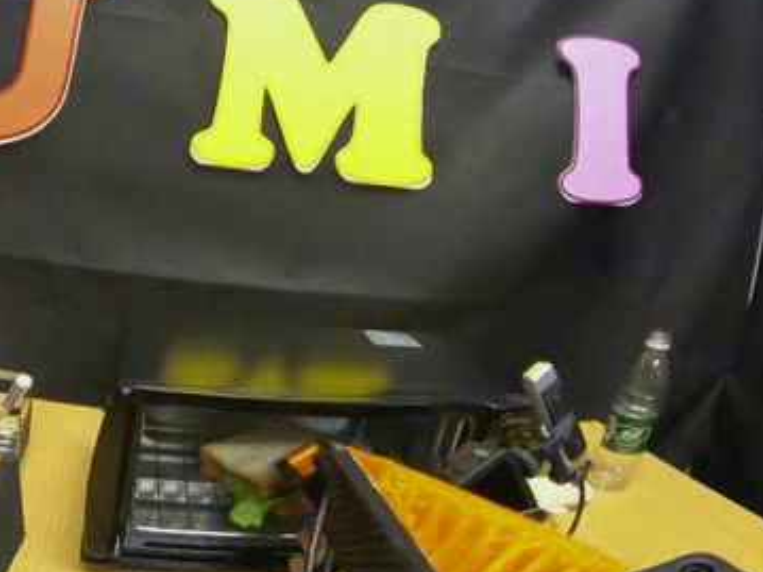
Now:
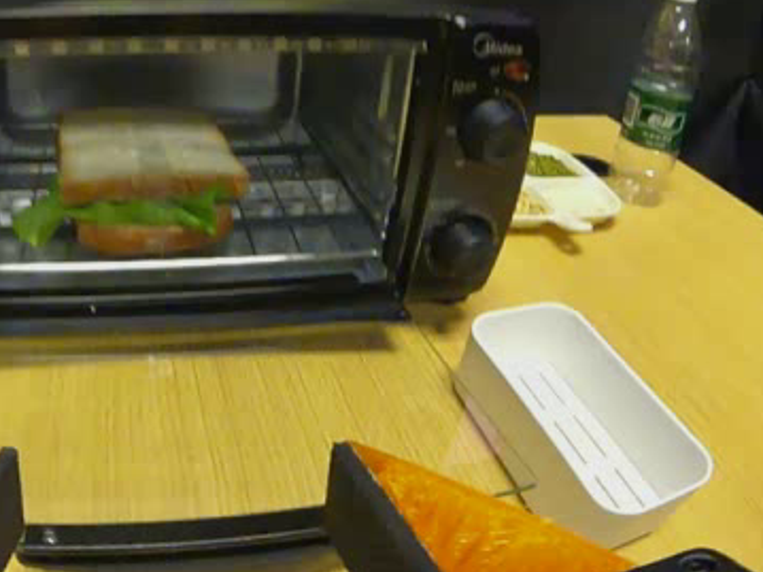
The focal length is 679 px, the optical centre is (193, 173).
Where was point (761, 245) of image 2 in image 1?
[705, 517]
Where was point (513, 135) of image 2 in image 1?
[516, 472]
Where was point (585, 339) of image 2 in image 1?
out of view
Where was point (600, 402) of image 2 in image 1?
out of view
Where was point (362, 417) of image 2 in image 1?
out of view
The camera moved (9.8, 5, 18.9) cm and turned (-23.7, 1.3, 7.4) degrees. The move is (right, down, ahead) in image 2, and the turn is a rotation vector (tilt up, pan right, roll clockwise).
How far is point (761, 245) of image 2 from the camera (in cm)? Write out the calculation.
In image 1: (705, 517)
Lens distortion: too large to triangulate
Estimated depth ≈ 42.6 cm
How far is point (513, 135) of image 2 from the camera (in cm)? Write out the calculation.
In image 1: (516, 472)
Lens distortion: too large to triangulate
Estimated depth ≈ 29.1 cm
